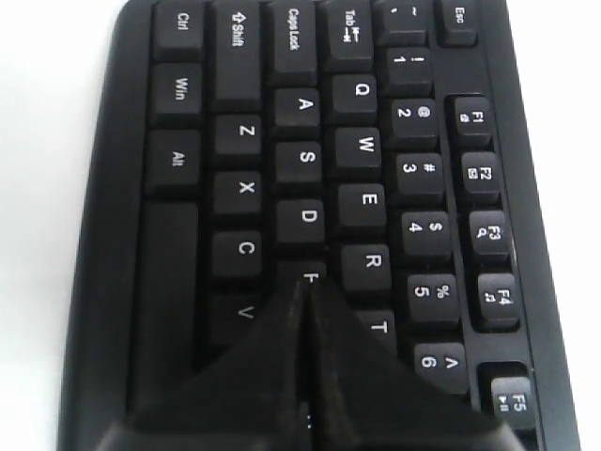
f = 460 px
For the fingertips to be even with the keyboard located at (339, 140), the arm must advance 44 millimetres.
In the wrist camera view, aligning the jaws with the keyboard takes a move of 11 millimetres right and 42 millimetres up.
